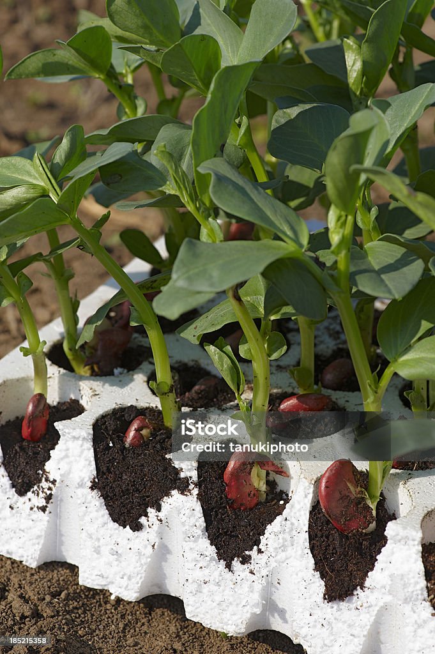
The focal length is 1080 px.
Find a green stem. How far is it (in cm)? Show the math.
Location: (145, 319)
Endpoints: (75, 216), (171, 425)
Apparent span = sqrt((171 - 75)**2 + (425 - 216)**2) = 230 px
Physical span ~ 10.0 cm
Distance from the camera = focal length * physical span / apparent span = 1080 * 10.0 / 230 = 47.0 cm
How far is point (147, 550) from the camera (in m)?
0.49
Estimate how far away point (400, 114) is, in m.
0.42
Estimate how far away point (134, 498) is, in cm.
49.6
